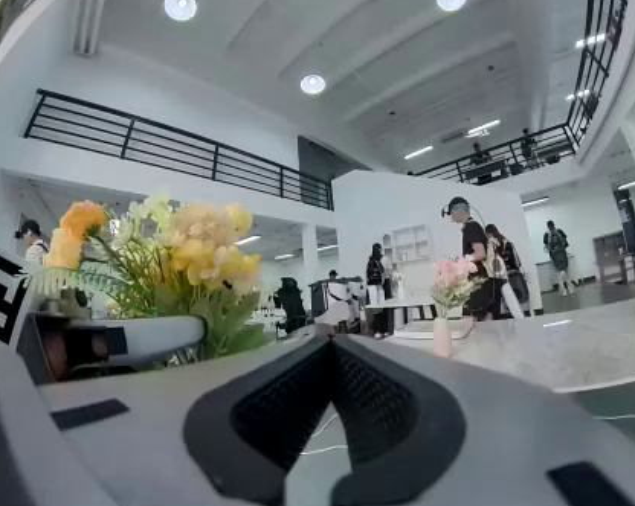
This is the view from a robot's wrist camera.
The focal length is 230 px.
**Work out how far pixel (244,124) is from the camera's viewpoint. Report lengths in centimeters. Number only.**
391

**Say the depth of pixel (477,125). Report lengths in centimeters. Number only.**
490

**Estimate the distance from the camera to pixel (237,192). Report lengths in centimeters. Number only.**
363

**Is the gap between the camera and pixel (478,101) smaller than 720 centimeters?**
yes

**So how far away from us is pixel (414,93) in this picture? Report lengths in centimeters. Number only.**
436

**If I'm looking through this camera, how far away is pixel (455,331)? Report lengths in centimeters. Number only.**
88

